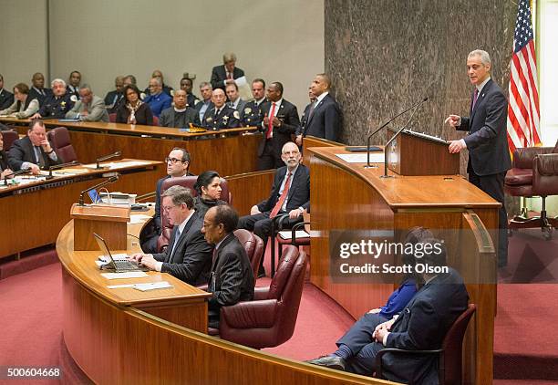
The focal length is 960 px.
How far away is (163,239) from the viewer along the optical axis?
24.3 feet

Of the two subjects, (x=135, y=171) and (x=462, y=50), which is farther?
(x=135, y=171)

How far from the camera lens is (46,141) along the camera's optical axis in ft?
33.8

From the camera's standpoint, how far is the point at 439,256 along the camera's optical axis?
4832mm

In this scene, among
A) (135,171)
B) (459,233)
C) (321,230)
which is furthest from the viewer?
(135,171)

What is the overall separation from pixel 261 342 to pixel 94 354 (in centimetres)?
95

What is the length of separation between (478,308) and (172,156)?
160 inches

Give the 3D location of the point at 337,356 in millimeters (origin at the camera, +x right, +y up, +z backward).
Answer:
(313, -872, -5098)

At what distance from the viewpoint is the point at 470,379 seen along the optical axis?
497 centimetres

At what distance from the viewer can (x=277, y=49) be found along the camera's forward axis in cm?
1488

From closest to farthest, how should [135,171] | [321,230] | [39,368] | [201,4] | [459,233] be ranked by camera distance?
[459,233]
[39,368]
[321,230]
[135,171]
[201,4]

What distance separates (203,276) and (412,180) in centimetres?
148

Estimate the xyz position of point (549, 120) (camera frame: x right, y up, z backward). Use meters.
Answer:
(2.99, 0.79, -10.58)

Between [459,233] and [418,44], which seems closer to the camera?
[459,233]

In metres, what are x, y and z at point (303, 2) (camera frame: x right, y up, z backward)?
(0.36, 2.87, -14.45)

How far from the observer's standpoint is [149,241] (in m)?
7.78

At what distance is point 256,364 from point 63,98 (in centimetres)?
1164

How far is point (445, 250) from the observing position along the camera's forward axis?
4.90 metres

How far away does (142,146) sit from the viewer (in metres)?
12.1

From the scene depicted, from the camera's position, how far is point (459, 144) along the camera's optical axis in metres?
6.13

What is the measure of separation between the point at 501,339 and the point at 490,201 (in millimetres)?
882

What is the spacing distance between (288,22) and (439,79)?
6190 millimetres
